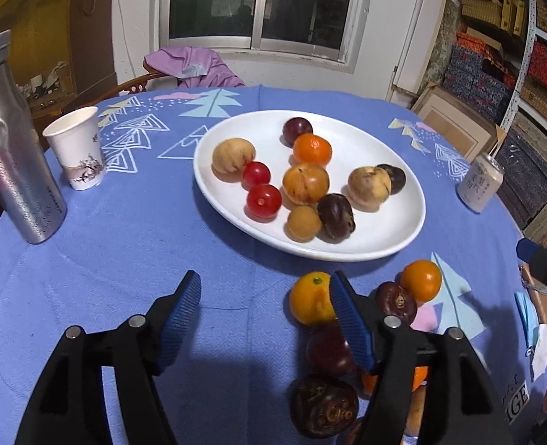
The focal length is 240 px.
* **the surface at 241,418 distance to camera:** 11 centimeters
* **the surface at 214,350 distance to camera:** 14 centimeters
* **the surface at 305,300 distance to camera:** 14 centimeters
* **the surface at 311,382 distance to camera:** 11 centimeters
